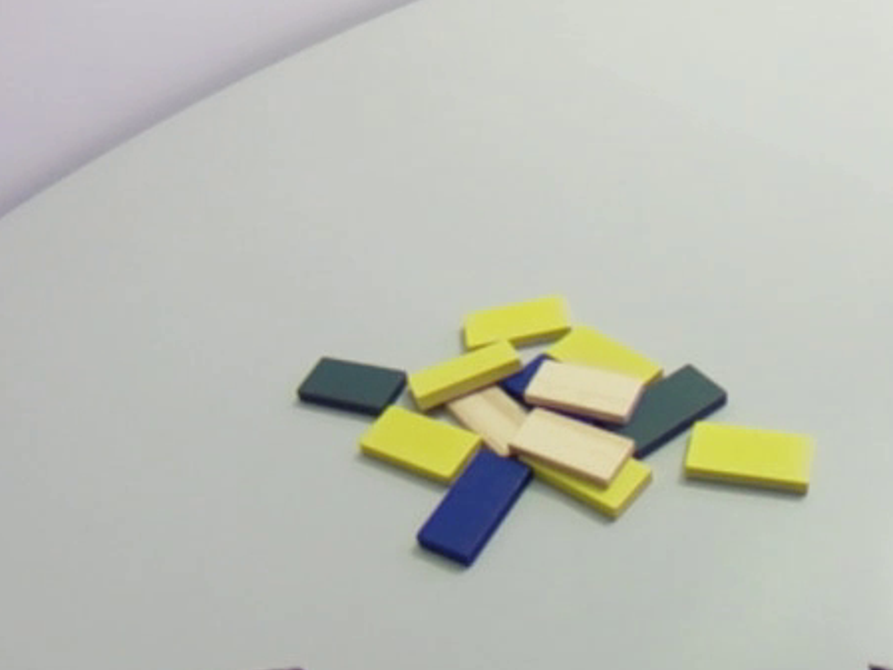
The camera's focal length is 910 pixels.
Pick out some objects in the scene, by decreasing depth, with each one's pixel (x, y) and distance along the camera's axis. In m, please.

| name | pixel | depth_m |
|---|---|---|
| dark green block | [360, 388] | 0.345 |
| light wooden block | [490, 412] | 0.329 |
| dark green block | [683, 396] | 0.321 |
| light wooden block | [599, 394] | 0.319 |
| light wooden block | [591, 454] | 0.302 |
| blue block | [478, 500] | 0.302 |

